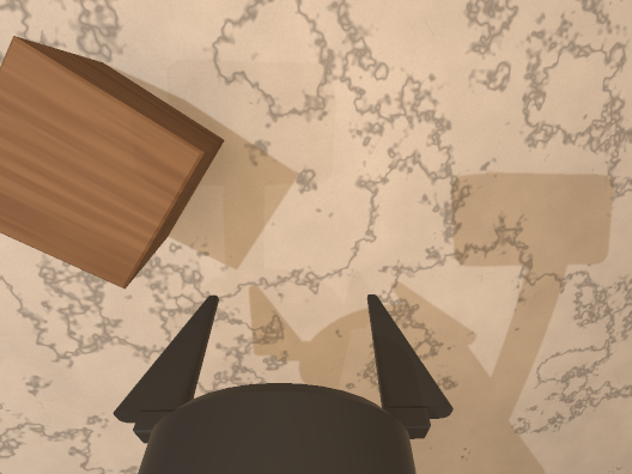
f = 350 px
the cube at (79, 162) distance from viewpoint (millimeters): 95
range to the spot at pixel (193, 442) (millimeters): 73
the spot at pixel (369, 159) depth estimate (millimeters): 155
sensor-to-spot at pixel (491, 1) distance (millimeters): 139
range to the spot at pixel (272, 91) (millimeters): 141
camera-to-spot at pixel (606, 29) distance (millimeters): 149
Euclidean the spot at pixel (272, 91)–the cube at (79, 162) (millimeters): 75
the spot at pixel (328, 126) depth (from camera) (millimeters): 148
